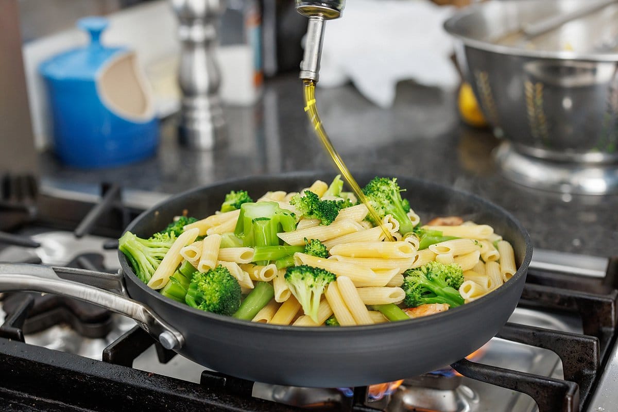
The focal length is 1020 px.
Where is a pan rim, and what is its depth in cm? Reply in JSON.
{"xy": [356, 328], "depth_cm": 58.8}
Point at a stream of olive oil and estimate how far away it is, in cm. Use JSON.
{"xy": [333, 153], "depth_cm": 68.3}
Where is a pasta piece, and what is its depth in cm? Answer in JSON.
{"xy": [376, 250], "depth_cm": 67.2}
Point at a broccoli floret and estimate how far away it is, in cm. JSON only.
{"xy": [433, 285], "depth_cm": 66.0}
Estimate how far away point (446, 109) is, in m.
1.31
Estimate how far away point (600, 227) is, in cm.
92.0
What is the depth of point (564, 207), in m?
0.97
